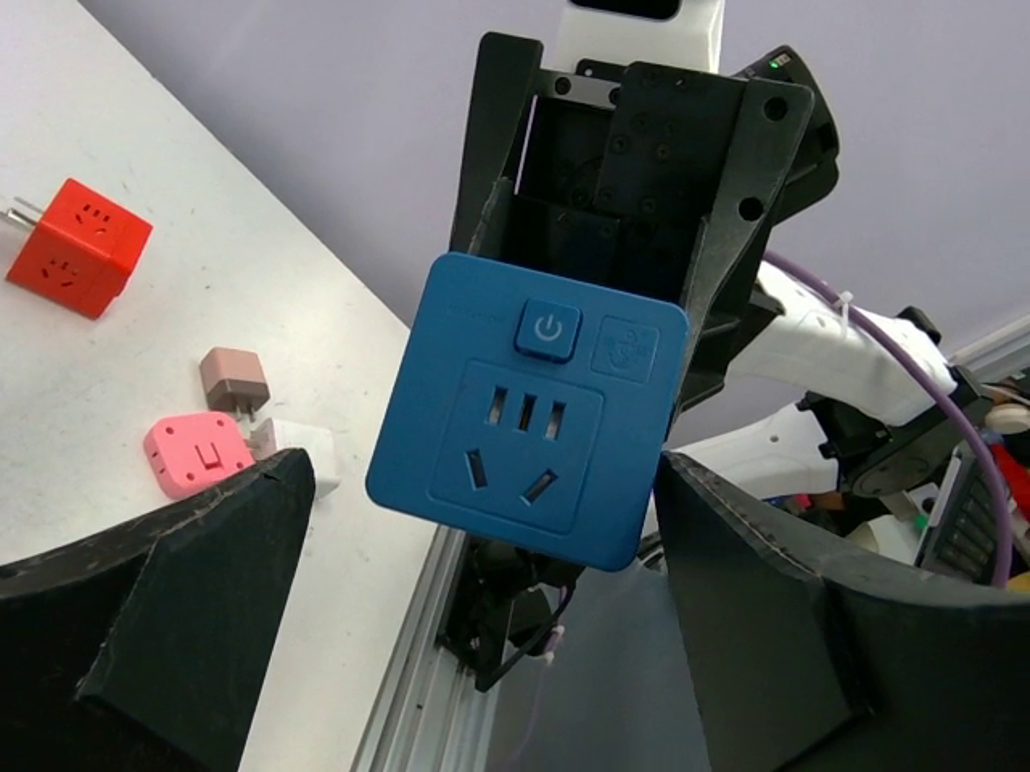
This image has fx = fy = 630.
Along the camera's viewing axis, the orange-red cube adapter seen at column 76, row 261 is 41.2 centimeters out.
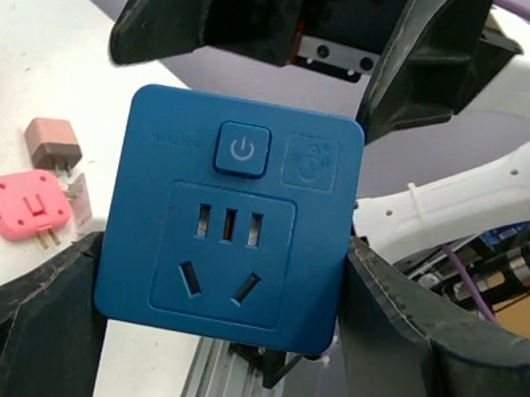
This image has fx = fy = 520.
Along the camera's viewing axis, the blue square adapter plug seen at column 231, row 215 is 12.9 centimeters out.
